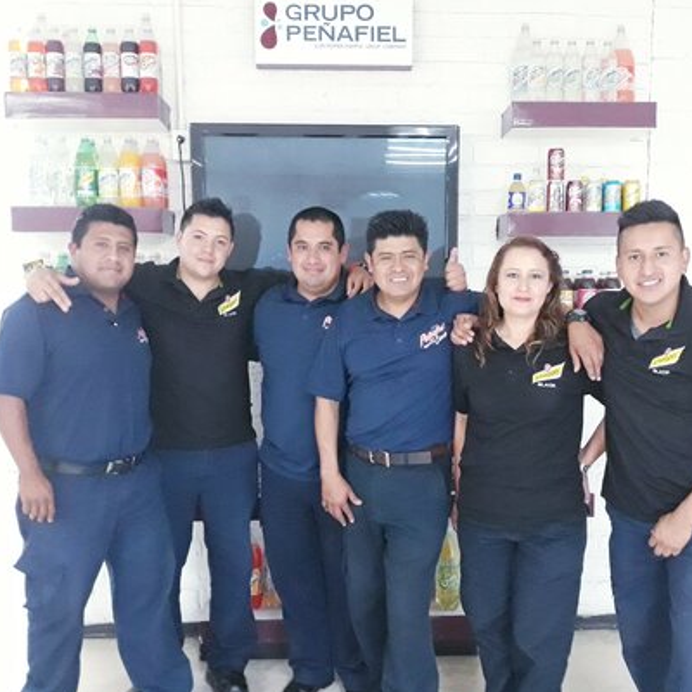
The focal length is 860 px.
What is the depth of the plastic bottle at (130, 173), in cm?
325.6
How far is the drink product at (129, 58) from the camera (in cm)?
324.5
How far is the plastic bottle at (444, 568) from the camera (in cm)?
359.6
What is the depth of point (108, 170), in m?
3.210
